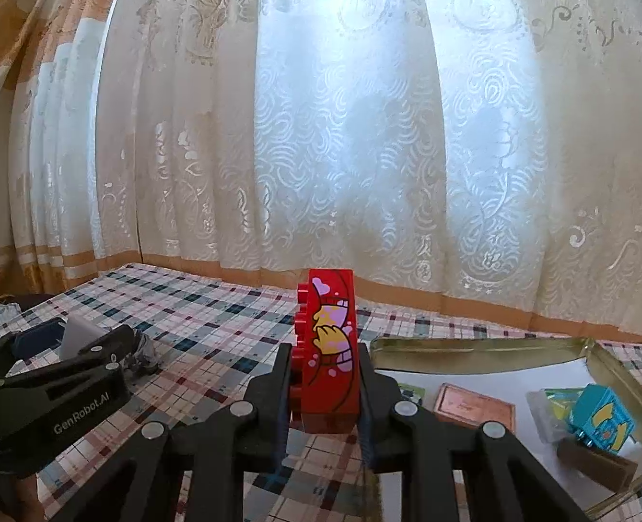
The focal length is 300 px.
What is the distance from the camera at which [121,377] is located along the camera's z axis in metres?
0.104

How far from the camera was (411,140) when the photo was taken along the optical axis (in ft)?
1.090

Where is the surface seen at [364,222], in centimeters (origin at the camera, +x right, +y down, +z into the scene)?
(6.1, -5.4, 41.3)

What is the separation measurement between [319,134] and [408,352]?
1.055 ft

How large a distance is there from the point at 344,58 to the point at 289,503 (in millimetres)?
515

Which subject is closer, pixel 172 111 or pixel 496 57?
pixel 496 57

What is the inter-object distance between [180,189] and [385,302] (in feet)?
1.316

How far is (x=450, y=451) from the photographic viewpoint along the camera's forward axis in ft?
0.199

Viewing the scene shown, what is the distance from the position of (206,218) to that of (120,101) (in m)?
0.344

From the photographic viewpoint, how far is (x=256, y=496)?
14.4cm

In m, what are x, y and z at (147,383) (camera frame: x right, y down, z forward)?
(-0.172, 0.119, 0.237)

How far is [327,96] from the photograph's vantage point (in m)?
0.393

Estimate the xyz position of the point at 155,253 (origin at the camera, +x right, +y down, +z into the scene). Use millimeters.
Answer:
(-347, -20, 549)

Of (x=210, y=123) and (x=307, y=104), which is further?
(x=210, y=123)

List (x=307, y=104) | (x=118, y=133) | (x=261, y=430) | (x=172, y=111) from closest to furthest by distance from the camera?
(x=261, y=430) → (x=307, y=104) → (x=172, y=111) → (x=118, y=133)

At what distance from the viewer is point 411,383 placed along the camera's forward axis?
0.248m

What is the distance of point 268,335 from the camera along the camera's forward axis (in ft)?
1.136

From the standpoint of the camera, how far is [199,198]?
1.570ft

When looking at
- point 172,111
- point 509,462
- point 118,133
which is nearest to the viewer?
point 509,462

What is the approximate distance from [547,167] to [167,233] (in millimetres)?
641

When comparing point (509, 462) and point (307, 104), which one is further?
point (307, 104)

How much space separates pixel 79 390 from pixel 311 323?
0.331ft

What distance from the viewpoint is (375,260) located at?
41.9 centimetres
